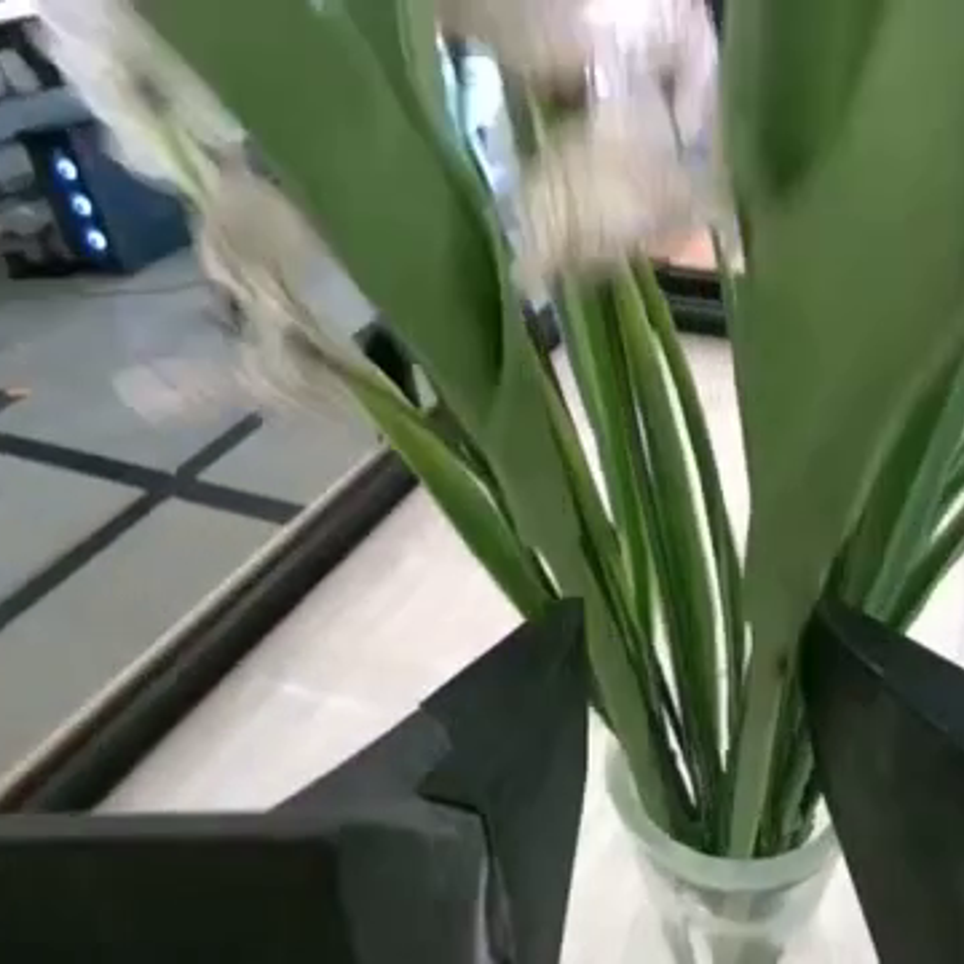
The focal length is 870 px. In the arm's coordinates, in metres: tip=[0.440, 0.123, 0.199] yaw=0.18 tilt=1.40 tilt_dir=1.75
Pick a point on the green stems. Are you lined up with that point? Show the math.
Green stems: at (670, 536)
Spot straight below the gripper: (693, 640)
Error right in the picture ≈ -0.001 m
Error up in the picture ≈ 0.014 m
Picture right, in the arm's axes = (cos(yaw), sin(yaw)) = (cos(0.18), sin(0.18)) = (0.984, 0.179)
Picture up, in the arm's axes = (-sin(yaw), cos(yaw)) = (-0.179, 0.984)
Move = error right × picture right + error up × picture up = -0.001 × (0.984, 0.179) + 0.014 × (-0.179, 0.984) = (-0.003, 0.014) m
Goal = tip + move = (0.440, 0.123) + (-0.003, 0.014) = (0.437, 0.137) m
Length of the move = √((-0.003)² + 0.014²) = 0.014 m
Lined up (within 0.02 m)? 0.014 < 0.02, so yes
